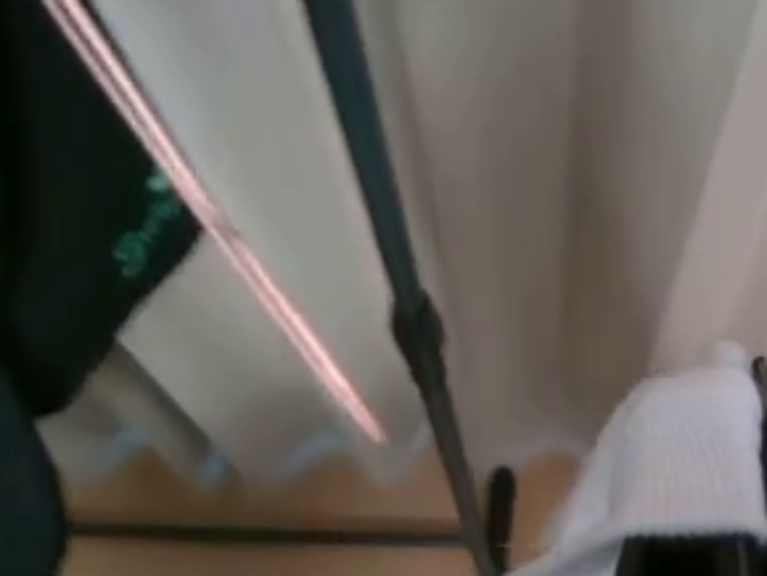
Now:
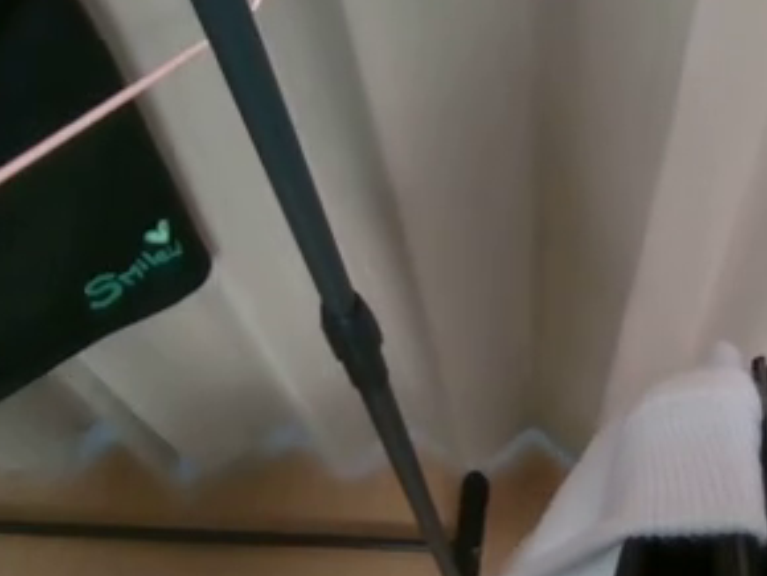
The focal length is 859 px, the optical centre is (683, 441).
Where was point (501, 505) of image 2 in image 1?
[528, 502]
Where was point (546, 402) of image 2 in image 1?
[574, 398]
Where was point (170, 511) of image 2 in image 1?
[203, 511]
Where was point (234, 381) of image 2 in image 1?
[268, 381]
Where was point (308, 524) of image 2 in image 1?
[339, 522]
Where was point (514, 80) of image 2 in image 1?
[560, 80]
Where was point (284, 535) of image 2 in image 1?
[316, 533]
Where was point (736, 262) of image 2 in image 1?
out of view
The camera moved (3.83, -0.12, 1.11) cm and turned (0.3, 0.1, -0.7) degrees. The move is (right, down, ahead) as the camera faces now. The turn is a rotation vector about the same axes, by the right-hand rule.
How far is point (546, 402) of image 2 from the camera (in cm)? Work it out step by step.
Same point in image 1: (574, 398)
Lens distortion: small
With the camera's turn undone = (574, 398) rotated by (-0.3, -0.1, 0.7) degrees = (573, 401)
Disparity in x = 573 − 546 = 27 px
Pixels from centre = 573 − 683 = -110 px
Depth = (focal length × move right − pixels from centre × move ahead) / disparity = (859 × 3.83 − (-110) × 1.11) / 27 = (3289.97 − (-122.1)) / 27 = 3412.07 / 27 = 126.4 cm
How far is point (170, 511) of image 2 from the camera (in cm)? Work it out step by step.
Same point in image 1: (203, 511)
Lens distortion: too large to triangulate
Depth ≈ 127.0 cm
